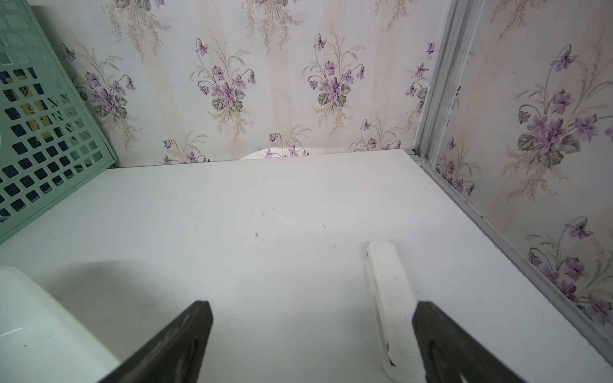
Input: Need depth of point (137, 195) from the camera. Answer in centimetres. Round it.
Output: 37 centimeters.
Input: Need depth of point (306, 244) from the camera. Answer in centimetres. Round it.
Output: 27 centimeters.
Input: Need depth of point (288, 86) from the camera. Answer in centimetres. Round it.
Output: 45 centimeters.
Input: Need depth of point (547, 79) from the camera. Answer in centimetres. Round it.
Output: 28 centimeters.
